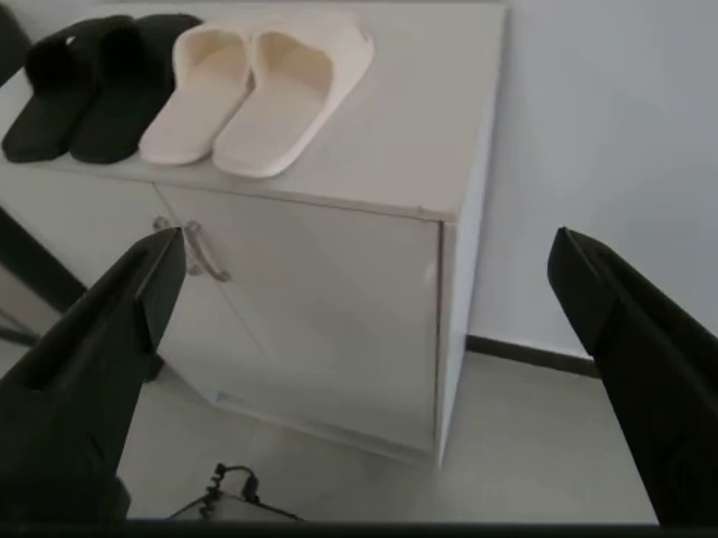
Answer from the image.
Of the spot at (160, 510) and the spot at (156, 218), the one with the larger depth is the spot at (160, 510).
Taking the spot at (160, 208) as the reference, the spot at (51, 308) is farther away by 48.6 cm.
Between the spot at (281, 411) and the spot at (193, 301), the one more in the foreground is the spot at (193, 301).
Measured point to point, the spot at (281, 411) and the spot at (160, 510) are 31.7 cm apart.
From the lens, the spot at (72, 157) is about 47.4 cm away.
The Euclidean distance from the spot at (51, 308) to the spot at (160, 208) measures 66.4 cm.
